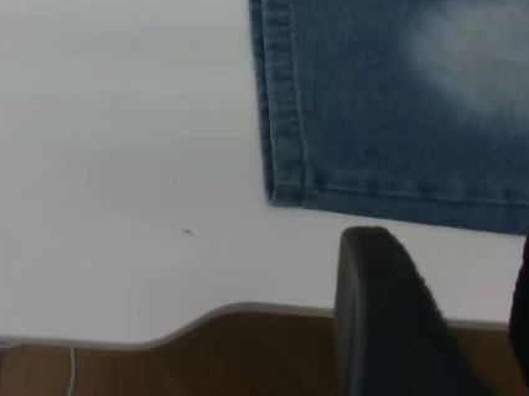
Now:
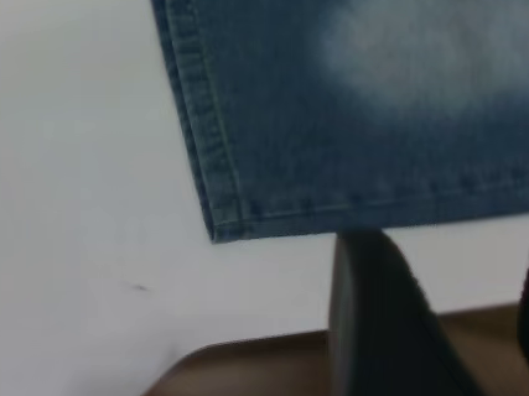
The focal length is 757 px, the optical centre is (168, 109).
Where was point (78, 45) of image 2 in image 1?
[169, 2]
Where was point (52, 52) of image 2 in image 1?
[144, 4]
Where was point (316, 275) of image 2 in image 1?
hidden
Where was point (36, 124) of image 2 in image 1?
[116, 66]
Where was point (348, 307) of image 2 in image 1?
on the gripper
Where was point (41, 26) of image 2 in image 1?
out of view
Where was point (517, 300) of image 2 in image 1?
on the gripper
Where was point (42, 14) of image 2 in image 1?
out of view
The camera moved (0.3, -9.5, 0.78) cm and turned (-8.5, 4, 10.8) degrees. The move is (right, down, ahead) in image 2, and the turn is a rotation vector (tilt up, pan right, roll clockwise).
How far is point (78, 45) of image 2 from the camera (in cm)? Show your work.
In image 1: (169, 2)
Lens distortion: small
Without the rotation = (169, 2) rotated by (8.5, -4, -10.8) degrees = (84, -109)
Shift in y = -109 − 45 = -154 px
Pixels from centre = -109 − 109 = -218 px
Depth = (focal length × move down − pixels from centre × move ahead) / shift = (757 × (-9.5) − (-218) × 0.78) / (-154) = (-7191.5 − (-170.04)) / (-154) = -7021.46 / (-154) = 45.6 cm
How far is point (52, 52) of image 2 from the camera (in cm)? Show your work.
In image 1: (144, 4)
Lens distortion: small
Without the rotation = (144, 4) rotated by (8.5, -4, -10.8) degrees = (59, -102)
Shift in y = -102 − 52 = -154 px
Pixels from centre = -102 − 109 = -211 px
Depth = (focal length × move down − pixels from centre × move ahead) / shift = (757 × (-9.5) − (-211) × 0.78) / (-154) = (-7191.5 − (-164.58)) / (-154) = -7026.92 / (-154) = 45.6 cm
